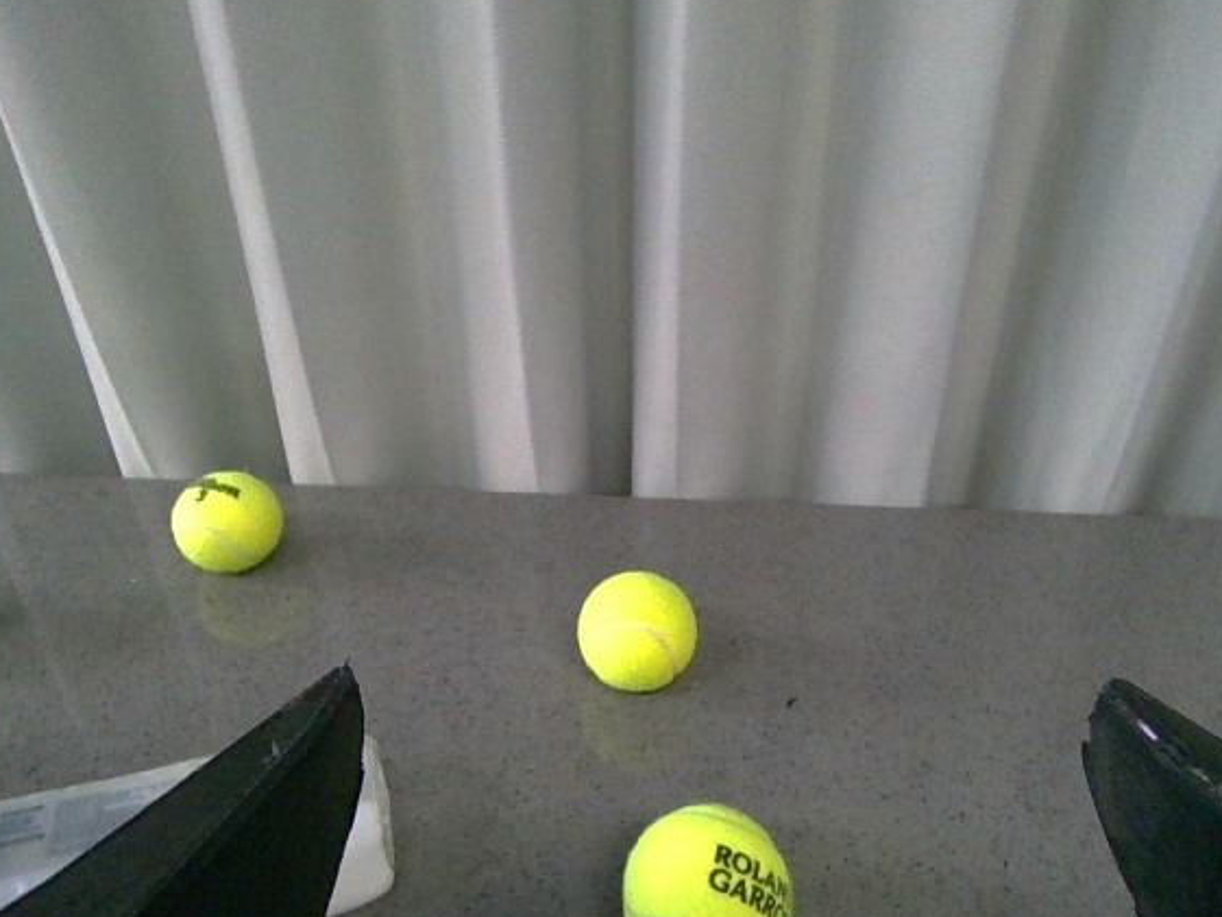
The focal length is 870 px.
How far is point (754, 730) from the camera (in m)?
0.48
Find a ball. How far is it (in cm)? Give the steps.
Pixel: (709, 889)
Edge pixels: (624, 896), (791, 896)
Apparent size = 791 - 624 = 167 px
True size: about 6.5 cm
Depth = focal length * true size / apparent size = 870 * 6.5 / 167 = 33.9 cm
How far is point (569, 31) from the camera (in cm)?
54.0
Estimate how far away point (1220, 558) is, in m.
0.64
